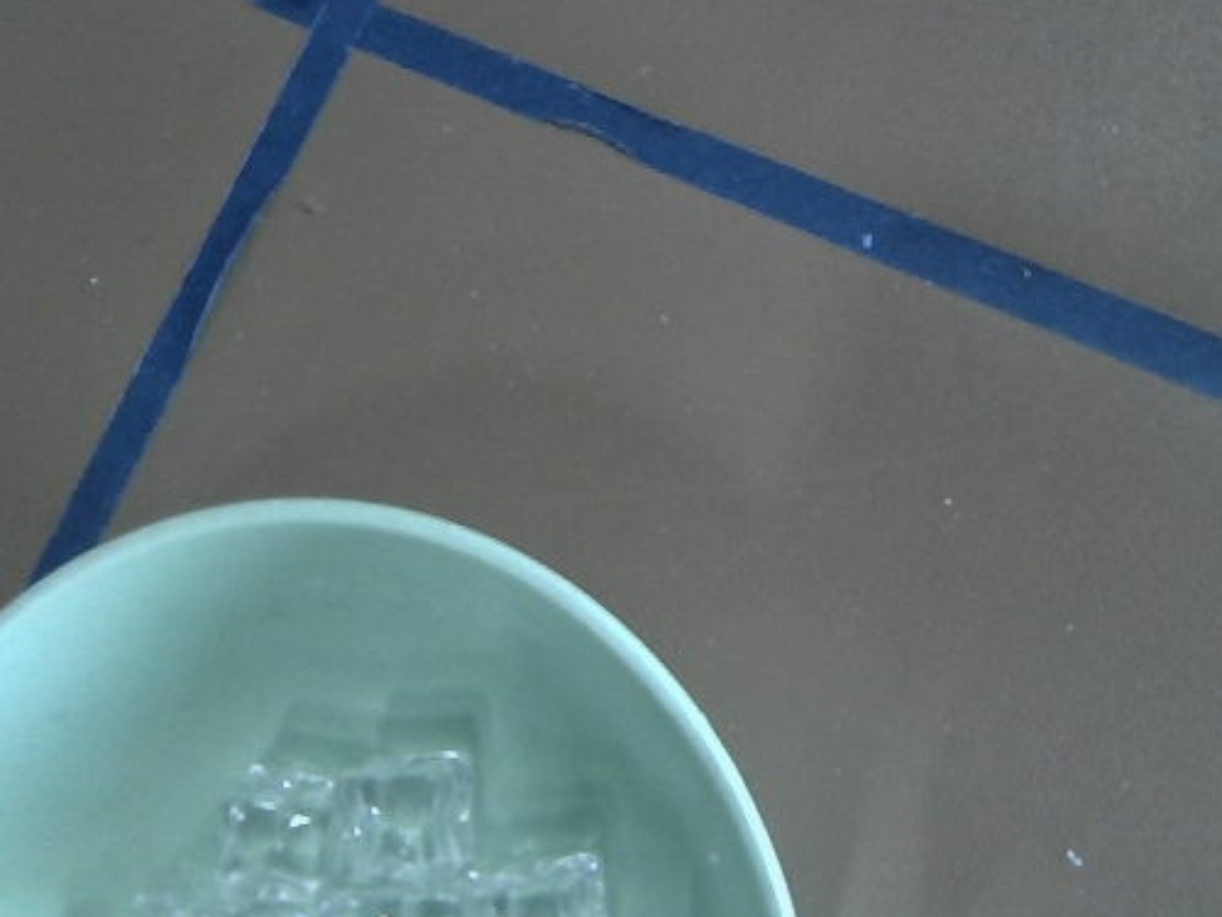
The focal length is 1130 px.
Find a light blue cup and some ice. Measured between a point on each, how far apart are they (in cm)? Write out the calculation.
Light blue cup: pixel (94, 727), depth ≈ 17.9 cm
Ice: pixel (402, 808), depth ≈ 18.9 cm
Gap in the image plane ≈ 4.9 cm
Depth gap = 18.9 − 17.9 = 1.0 cm
Straight-line distance = √(gap in the image plane² + depth gap²) = √(4.9² + 1.0²) = 5.0 cm
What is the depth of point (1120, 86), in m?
0.20
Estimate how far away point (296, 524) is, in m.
0.18
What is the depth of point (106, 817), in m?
0.18
